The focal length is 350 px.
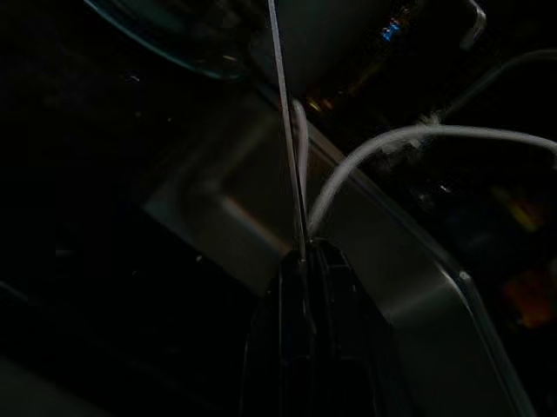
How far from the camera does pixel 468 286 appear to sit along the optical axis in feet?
2.064

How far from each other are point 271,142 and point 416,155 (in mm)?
234

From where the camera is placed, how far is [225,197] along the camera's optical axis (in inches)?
22.76

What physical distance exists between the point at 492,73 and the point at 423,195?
0.225 metres

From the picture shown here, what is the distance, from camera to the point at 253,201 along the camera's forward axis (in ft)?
1.932

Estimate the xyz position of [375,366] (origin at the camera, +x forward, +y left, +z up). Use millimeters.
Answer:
(64, -17, -31)

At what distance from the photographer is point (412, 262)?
0.617 metres

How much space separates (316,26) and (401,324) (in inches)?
20.40

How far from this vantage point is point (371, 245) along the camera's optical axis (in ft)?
2.023

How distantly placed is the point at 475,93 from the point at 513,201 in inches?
8.41

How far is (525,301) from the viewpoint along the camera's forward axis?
613 mm

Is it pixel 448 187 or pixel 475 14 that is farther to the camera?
pixel 448 187

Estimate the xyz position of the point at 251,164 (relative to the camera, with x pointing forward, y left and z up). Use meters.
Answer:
(0.556, 0.048, 0.055)

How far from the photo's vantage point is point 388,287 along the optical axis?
64.2cm

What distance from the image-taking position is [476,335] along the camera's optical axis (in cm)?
55.6

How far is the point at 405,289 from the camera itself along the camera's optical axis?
631 millimetres

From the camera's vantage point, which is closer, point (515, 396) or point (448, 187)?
point (515, 396)

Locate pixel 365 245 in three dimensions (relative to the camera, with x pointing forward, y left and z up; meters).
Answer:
(0.618, -0.149, -0.083)

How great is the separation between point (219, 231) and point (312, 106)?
25.2 centimetres

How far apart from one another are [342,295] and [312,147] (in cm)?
48.7
